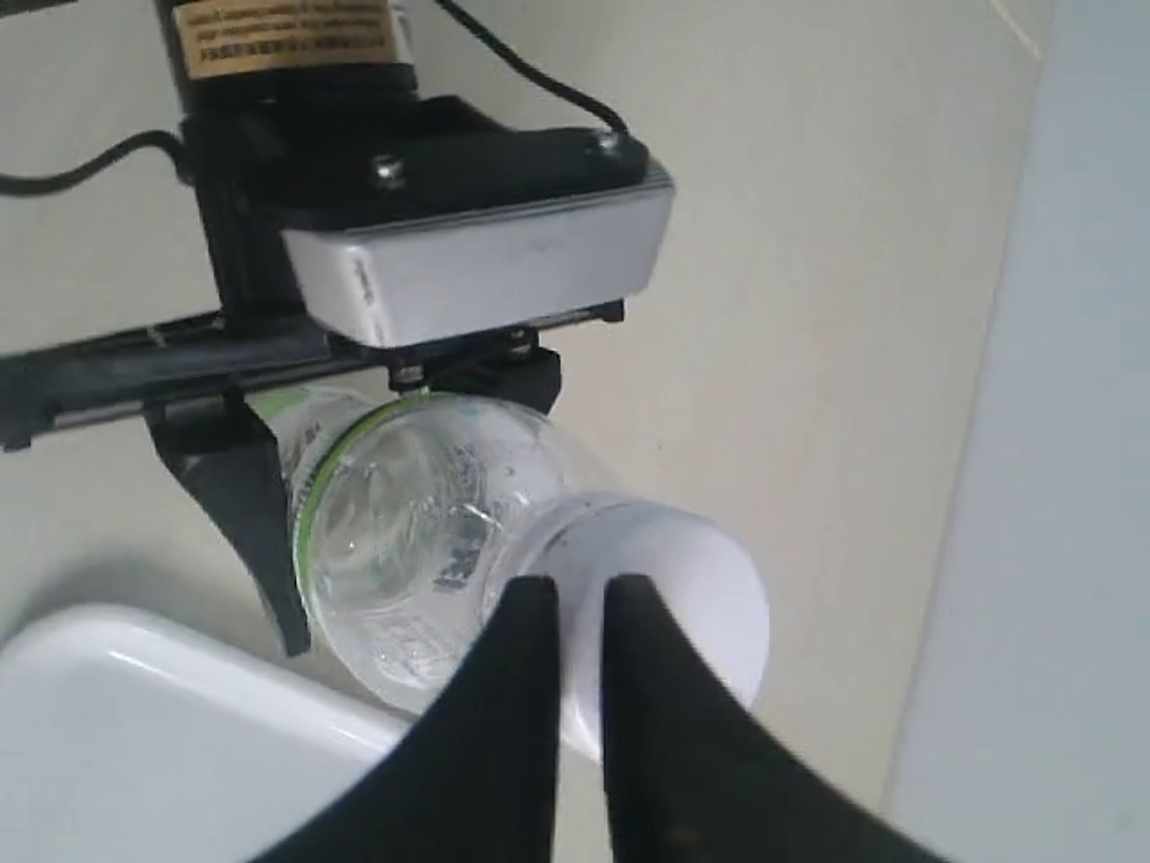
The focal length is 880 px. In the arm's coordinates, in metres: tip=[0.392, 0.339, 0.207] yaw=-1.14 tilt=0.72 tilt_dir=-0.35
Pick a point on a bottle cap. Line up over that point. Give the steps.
Bottle cap: pixel (694, 594)
Where the gripper would land: (217, 554)
Gap right in the picture ≈ 0.011 m
Gap up in the picture ≈ 0.007 m (measured in the arm's xy plane; from this camera angle, the point appears below the landing spot)
Picture right, in the arm's axes = (cos(yaw), sin(yaw)) = (cos(-1.14), sin(-1.14)) = (0.418, -0.909)
Picture up, in the arm's axes = (-sin(yaw), cos(yaw)) = (0.909, 0.418)
Move = gap right * picture right + gap up * picture up = 0.011 * (0.418, -0.909) + 0.007 * (0.909, 0.418) = (0.011, -0.007) m
New position = tip + move = (0.392, 0.339) + (0.011, -0.007) = (0.403, 0.332) m
Length of the move = sqrt(0.011^2 + (-0.007)^2) = 0.013 m
Lined up before the move (within 0.02 m)? 0.013 < 0.02, so yes
